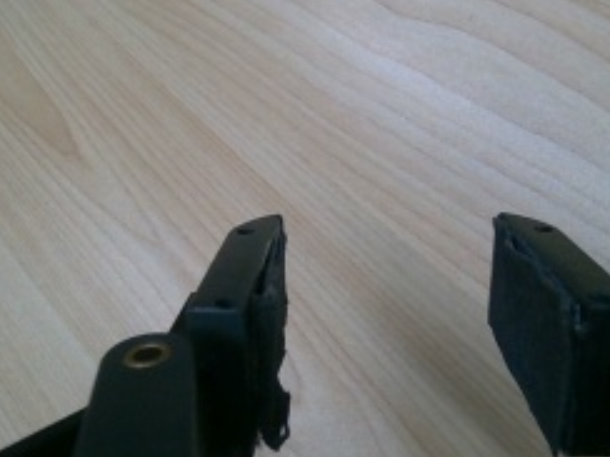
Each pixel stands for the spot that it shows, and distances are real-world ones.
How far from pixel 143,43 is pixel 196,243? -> 8.5 centimeters
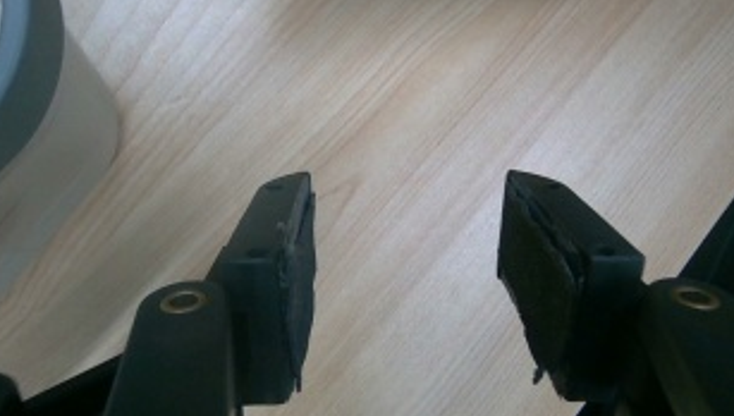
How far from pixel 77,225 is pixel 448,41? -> 14.8 centimeters
